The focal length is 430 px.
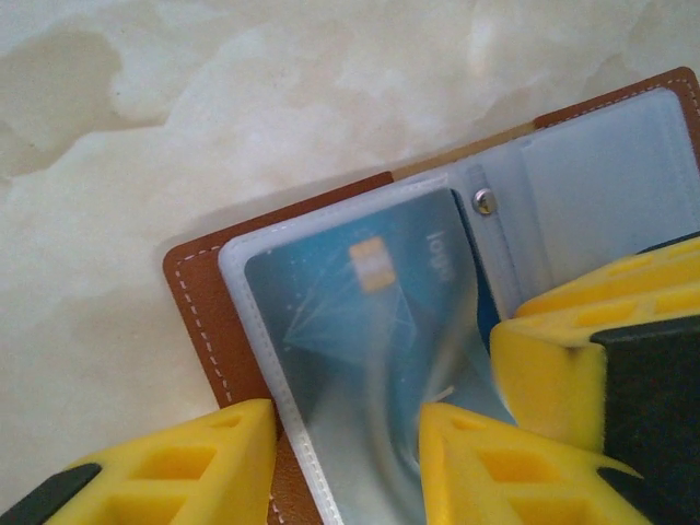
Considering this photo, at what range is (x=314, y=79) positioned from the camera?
4.24 inches

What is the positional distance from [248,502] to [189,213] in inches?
2.43

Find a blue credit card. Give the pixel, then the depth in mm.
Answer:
(361, 317), 94 mm

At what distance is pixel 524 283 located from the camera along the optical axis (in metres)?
0.109

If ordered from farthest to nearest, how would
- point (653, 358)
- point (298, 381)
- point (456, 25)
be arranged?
point (456, 25)
point (298, 381)
point (653, 358)

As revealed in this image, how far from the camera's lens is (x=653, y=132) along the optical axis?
12.1 centimetres

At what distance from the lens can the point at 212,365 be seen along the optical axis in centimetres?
9.7

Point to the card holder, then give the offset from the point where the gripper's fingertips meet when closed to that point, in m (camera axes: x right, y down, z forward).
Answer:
(202,317), offset (-0.032, -0.023, 0.003)

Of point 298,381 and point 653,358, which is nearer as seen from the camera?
point 653,358

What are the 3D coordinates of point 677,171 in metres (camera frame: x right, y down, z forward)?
(0.096, -0.027, 0.122)

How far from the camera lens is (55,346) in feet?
0.299

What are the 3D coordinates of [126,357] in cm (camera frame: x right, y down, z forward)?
(-4.8, 2.0, 9.4)

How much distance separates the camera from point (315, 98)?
0.108m

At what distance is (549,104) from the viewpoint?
12.4cm

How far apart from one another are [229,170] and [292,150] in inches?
0.63

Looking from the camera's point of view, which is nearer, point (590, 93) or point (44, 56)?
point (44, 56)

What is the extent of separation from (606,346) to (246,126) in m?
0.087

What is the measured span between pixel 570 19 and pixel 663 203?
0.061 metres

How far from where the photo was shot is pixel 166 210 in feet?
0.322
